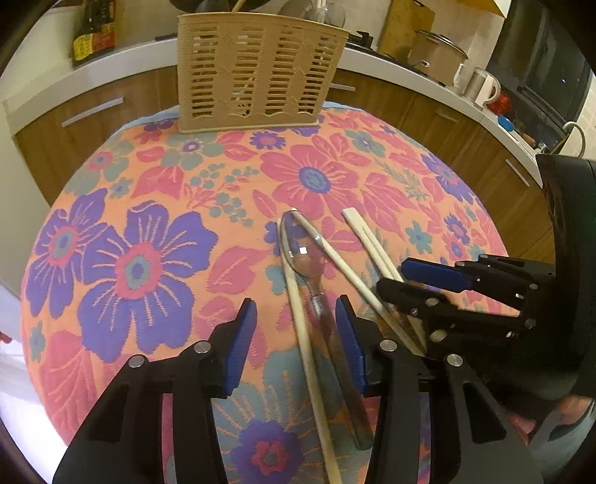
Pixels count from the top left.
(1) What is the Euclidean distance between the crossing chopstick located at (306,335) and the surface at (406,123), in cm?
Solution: 69.8
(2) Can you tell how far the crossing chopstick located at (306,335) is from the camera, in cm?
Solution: 13.0
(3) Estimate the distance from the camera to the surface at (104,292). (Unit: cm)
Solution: 11.3
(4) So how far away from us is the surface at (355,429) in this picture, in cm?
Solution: 10.3
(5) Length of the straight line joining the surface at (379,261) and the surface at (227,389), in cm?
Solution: 14.4
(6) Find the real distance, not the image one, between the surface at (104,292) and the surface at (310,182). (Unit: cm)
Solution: 19.7
